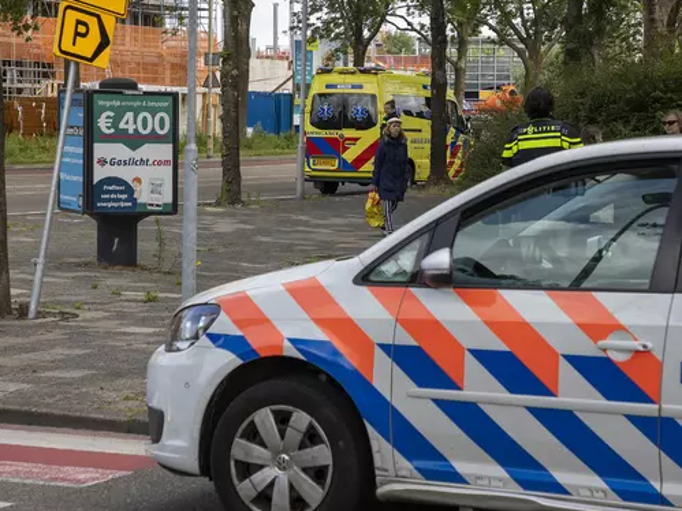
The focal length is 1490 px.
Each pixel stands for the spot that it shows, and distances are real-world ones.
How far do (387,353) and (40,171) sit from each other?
34465 millimetres

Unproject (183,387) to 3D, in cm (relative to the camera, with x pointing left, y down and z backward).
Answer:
(61, 51, -579)

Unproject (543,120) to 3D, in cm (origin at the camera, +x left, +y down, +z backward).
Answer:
(-138, -92, -1008)

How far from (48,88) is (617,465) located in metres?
64.9

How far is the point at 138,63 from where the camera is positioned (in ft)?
231

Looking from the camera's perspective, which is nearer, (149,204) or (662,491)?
(662,491)

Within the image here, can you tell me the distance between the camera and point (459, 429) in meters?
5.23

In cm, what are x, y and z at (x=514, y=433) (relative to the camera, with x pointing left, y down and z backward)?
(-60, 62, -513)

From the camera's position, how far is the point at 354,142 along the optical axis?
1292 inches

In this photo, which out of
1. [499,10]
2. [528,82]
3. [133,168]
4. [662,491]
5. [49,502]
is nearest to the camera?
[662,491]

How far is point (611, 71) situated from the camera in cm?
1962

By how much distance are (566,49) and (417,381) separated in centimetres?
2218

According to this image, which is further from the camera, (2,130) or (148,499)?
(2,130)

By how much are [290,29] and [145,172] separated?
46382mm

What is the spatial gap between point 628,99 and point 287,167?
2827cm

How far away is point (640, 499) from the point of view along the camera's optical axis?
16.1ft

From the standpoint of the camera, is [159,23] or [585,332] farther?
[159,23]

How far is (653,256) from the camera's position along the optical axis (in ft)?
16.5

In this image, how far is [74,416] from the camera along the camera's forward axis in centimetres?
813

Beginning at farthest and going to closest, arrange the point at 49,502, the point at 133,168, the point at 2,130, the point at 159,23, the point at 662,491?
the point at 159,23
the point at 133,168
the point at 2,130
the point at 49,502
the point at 662,491

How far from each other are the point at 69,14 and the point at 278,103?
62443mm

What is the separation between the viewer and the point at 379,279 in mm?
5493

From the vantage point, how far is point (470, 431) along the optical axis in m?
5.22
